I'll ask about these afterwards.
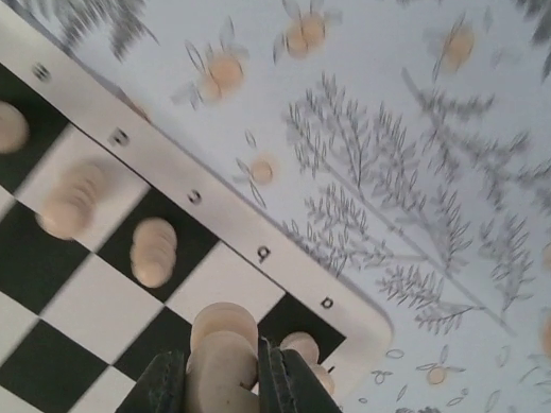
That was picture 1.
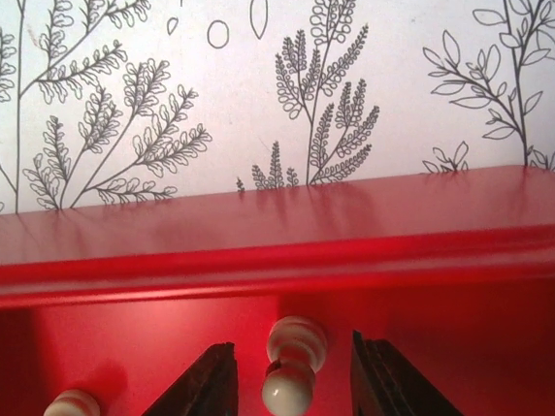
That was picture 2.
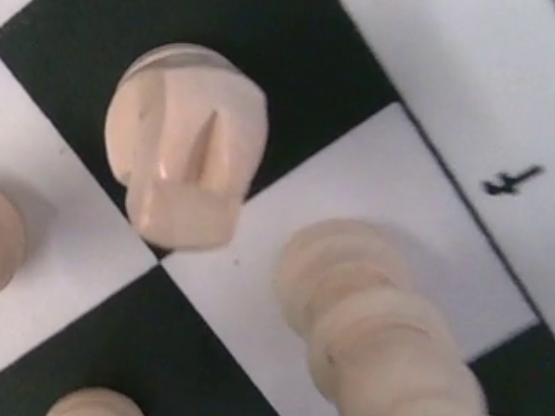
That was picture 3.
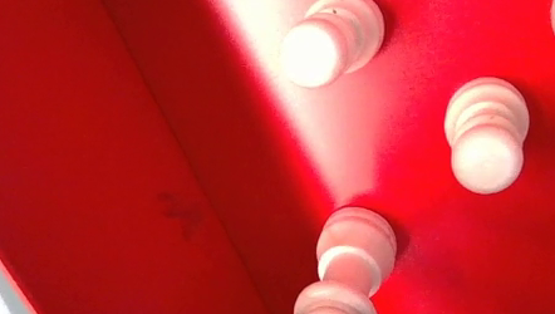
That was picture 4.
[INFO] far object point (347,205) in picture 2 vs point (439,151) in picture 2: point (439,151) in picture 2
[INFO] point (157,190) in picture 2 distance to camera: 12 cm
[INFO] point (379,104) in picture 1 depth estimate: 19 cm
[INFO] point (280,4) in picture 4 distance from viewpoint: 11 cm
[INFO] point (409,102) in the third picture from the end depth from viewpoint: 10 cm
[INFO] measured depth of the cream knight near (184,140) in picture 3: 6 cm
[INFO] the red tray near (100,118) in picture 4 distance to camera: 11 cm
